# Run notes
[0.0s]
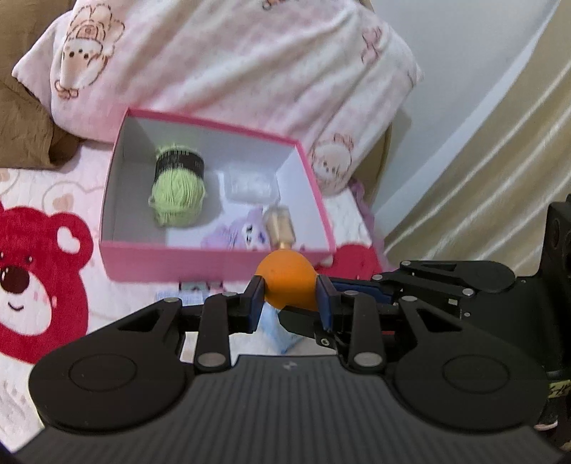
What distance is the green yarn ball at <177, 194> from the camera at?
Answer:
The depth at the green yarn ball at <177, 194> is 31.8 centimetres.
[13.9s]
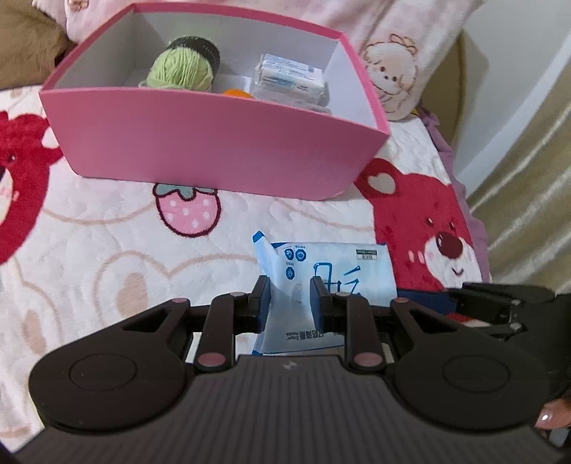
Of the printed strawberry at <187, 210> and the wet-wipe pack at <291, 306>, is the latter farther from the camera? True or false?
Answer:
false
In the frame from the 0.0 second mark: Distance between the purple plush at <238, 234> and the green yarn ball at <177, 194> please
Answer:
The Euclidean distance from the purple plush at <238, 234> to the green yarn ball at <177, 194> measures 10.9 centimetres.
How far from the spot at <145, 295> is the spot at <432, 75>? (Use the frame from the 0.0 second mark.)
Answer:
Straight-line distance, the spot at <432, 75> to the spot at <145, 295>: 87.1 centimetres.
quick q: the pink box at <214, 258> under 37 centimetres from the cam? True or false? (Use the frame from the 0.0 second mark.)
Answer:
true
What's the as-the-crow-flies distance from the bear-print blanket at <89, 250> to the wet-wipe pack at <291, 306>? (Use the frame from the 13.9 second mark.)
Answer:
Measured point to point, the bear-print blanket at <89, 250> and the wet-wipe pack at <291, 306> are 18.7 centimetres apart.
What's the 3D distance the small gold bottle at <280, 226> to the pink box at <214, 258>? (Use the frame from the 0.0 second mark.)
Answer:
In the real scene, the small gold bottle at <280, 226> and the pink box at <214, 258> are separated by 14.7 centimetres, point to point.
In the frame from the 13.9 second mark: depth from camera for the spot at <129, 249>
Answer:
The estimated depth of the spot at <129, 249> from the camera is 20.8 centimetres.
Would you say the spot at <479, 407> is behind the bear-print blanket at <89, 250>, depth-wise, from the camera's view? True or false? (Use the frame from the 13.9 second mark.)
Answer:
false
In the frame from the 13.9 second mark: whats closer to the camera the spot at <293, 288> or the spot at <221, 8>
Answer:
Between the spot at <221, 8> and the spot at <293, 288>, the nearer to the camera turns out to be the spot at <293, 288>.
